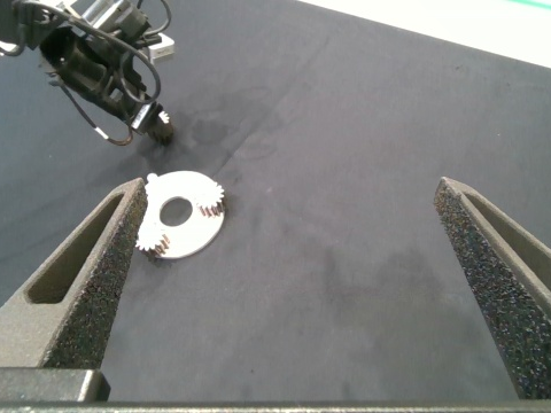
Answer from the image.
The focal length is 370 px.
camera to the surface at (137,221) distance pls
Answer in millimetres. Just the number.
111

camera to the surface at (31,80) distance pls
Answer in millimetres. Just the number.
707

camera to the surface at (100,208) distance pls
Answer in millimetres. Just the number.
101

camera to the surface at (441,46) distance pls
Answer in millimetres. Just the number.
660

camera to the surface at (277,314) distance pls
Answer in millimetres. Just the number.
444

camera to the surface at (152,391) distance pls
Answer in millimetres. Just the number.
408

